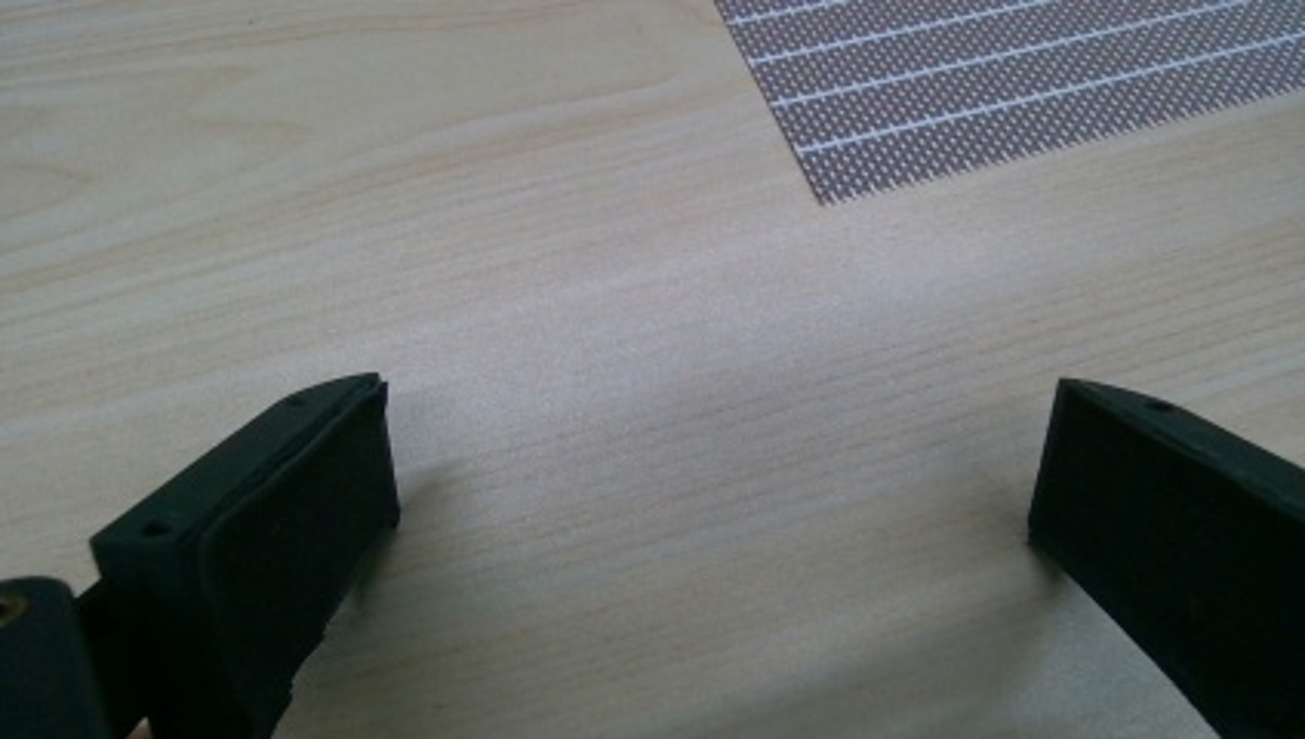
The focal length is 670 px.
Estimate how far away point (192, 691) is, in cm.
5.8
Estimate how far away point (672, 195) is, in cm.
12.3
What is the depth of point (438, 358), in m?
0.109
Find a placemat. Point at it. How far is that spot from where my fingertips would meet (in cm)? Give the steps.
Where the fingertips would meet: pixel (709, 414), depth ≈ 11.4 cm
Placemat: pixel (998, 81), depth ≈ 13.6 cm
Ahead = object depth - fingertip depth = 13.6 - 11.4 = 2.2 cm
Right of the fingertips ≈ 6.1 cm
Down from the fingertips ≈ -6.7 cm
Straight-line distance = sqrt(ahead^2 + right^2 + down^2) = sqrt(2.2^2 + 6.1^2 + (-6.7)^2) = 9.3 cm
